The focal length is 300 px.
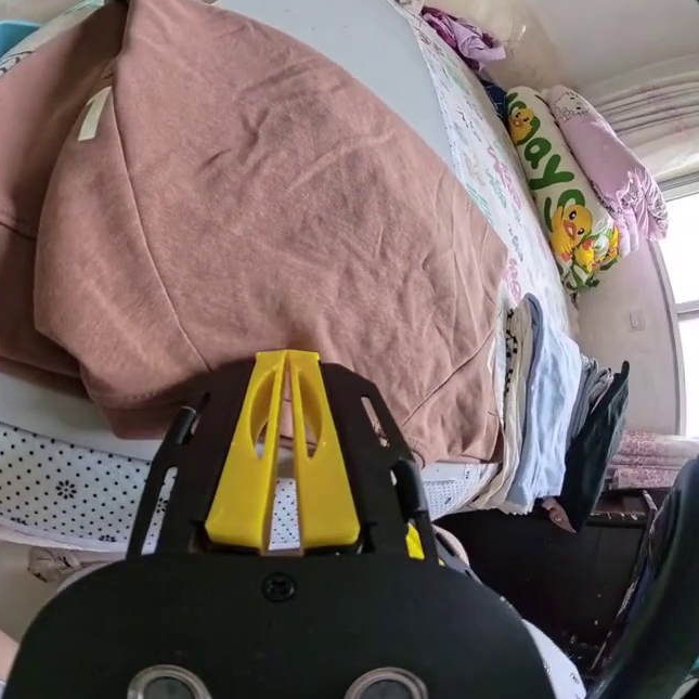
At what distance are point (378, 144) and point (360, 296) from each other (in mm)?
160

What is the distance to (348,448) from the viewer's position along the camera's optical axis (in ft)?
0.274

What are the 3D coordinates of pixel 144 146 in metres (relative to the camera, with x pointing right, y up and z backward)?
(-0.107, 0.114, -0.119)

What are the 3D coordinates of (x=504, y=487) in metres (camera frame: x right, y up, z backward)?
(0.272, -0.227, -0.461)

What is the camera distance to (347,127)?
0.745 ft

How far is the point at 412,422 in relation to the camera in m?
0.250

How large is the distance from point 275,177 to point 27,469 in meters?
0.235

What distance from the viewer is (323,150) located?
212 mm

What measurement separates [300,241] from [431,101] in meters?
0.625

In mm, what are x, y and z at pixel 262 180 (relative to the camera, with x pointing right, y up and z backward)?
(-54, 114, -179)

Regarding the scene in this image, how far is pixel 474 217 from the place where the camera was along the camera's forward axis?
0.422 meters

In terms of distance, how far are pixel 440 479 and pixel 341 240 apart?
0.871 ft

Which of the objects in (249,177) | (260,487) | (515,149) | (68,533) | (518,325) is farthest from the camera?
(515,149)

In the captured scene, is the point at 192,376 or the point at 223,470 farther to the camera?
the point at 192,376

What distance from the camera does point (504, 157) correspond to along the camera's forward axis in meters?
0.934

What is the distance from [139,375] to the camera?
108 mm

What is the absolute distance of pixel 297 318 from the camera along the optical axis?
0.190 m

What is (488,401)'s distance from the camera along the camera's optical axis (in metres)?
0.329

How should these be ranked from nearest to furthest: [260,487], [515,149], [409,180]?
1. [260,487]
2. [409,180]
3. [515,149]

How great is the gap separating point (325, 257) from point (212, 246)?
0.081 meters

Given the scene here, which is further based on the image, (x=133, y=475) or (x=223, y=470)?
(x=133, y=475)

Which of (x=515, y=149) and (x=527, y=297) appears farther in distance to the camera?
(x=515, y=149)

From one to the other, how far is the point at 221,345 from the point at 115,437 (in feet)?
0.253
